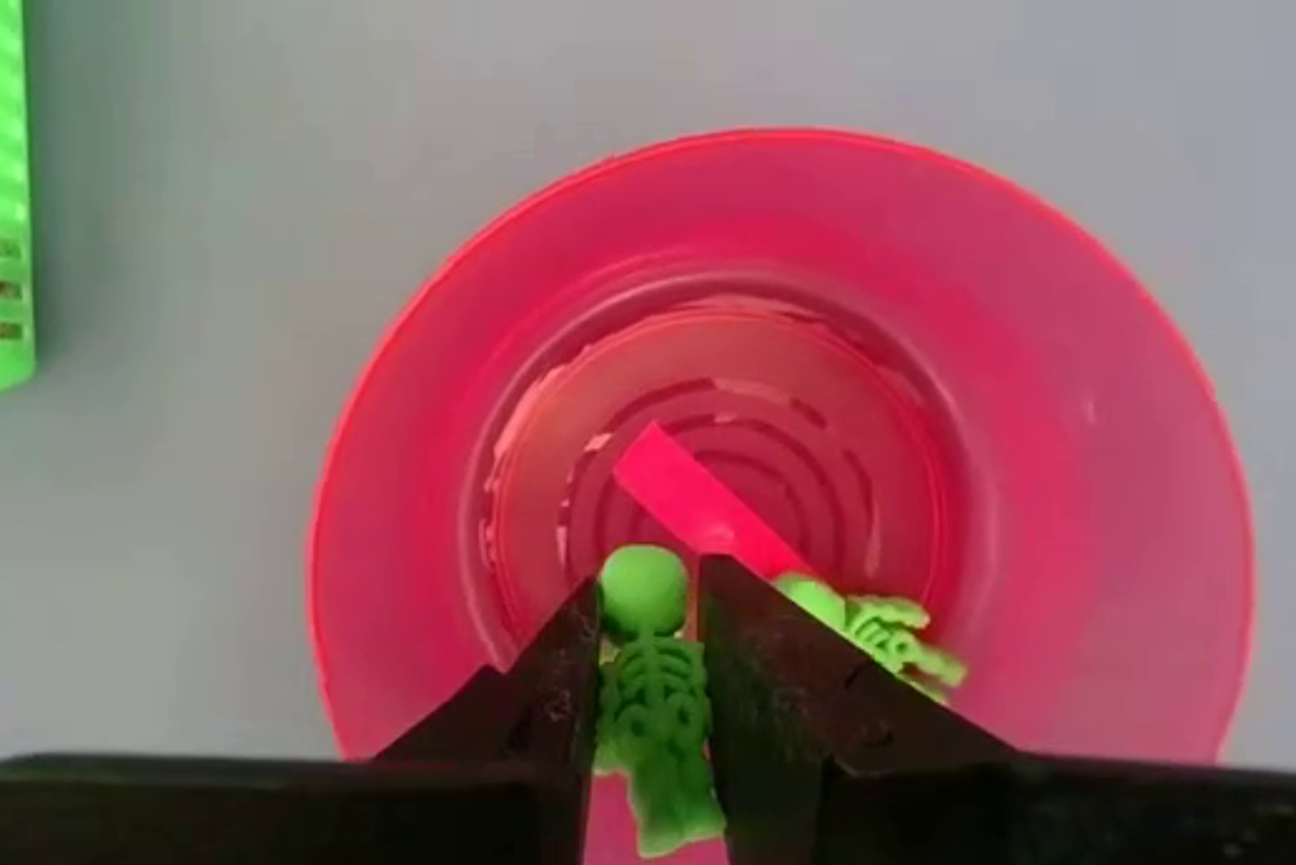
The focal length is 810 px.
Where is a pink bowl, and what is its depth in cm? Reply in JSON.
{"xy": [1089, 429], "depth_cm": 11.1}
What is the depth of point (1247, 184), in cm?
13.7
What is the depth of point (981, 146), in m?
0.139
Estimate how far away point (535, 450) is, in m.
0.144
